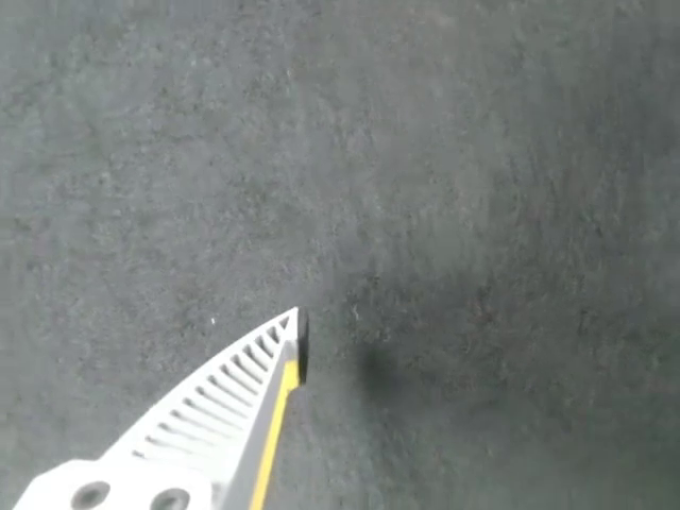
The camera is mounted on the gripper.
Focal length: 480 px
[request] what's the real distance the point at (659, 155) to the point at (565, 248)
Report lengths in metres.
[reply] ~0.039 metres.
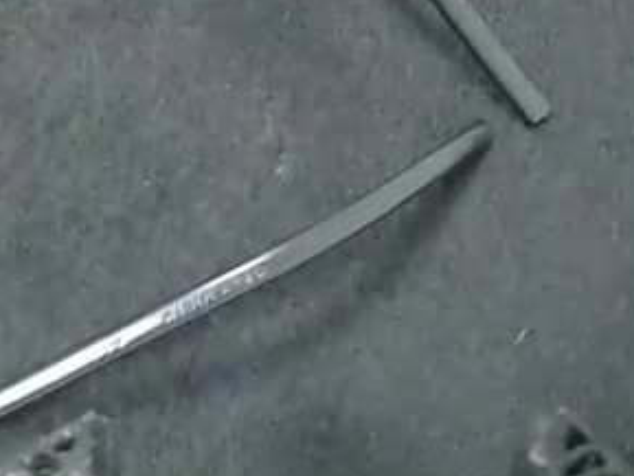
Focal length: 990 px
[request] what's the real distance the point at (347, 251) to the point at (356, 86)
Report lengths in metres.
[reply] ~0.033 metres.
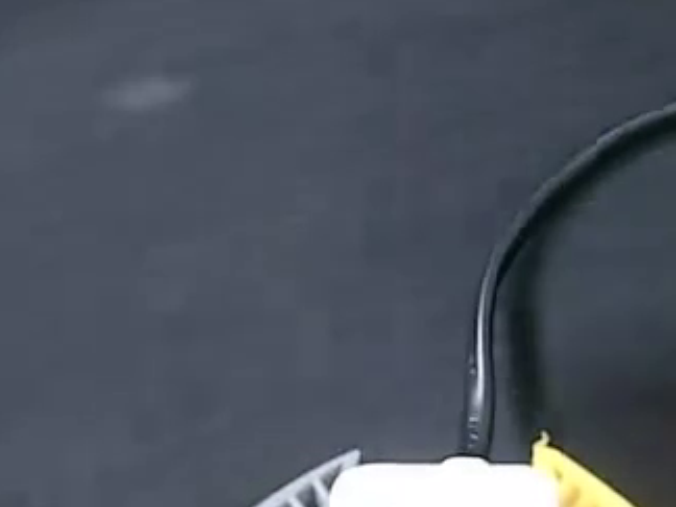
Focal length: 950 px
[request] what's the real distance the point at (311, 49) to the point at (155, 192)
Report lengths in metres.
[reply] ~0.043 metres.
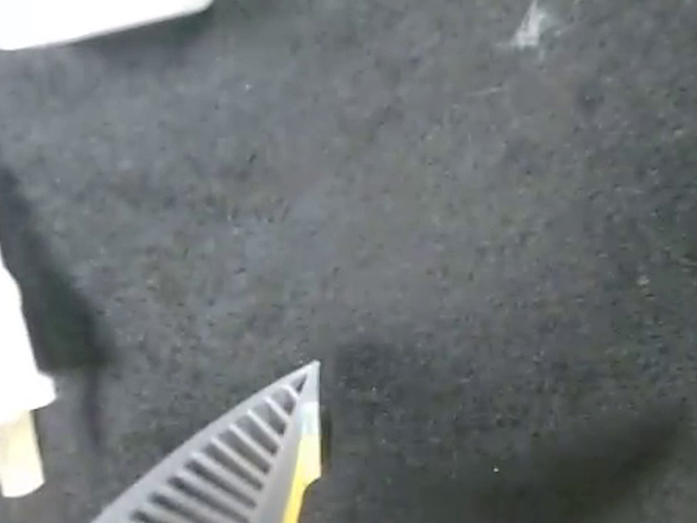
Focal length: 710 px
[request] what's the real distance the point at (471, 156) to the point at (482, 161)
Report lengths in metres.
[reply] ~0.002 metres.
